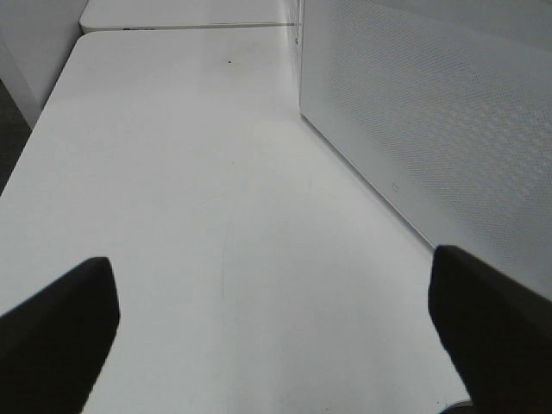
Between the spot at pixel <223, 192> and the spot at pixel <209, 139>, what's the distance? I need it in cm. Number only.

9.1

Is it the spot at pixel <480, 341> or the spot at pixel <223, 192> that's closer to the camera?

spot at pixel <480, 341>

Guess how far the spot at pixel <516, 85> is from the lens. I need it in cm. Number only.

26.3

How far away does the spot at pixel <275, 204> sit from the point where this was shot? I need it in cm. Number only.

45.8

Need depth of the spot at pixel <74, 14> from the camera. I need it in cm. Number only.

72.3

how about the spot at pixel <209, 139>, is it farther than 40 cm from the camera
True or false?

True

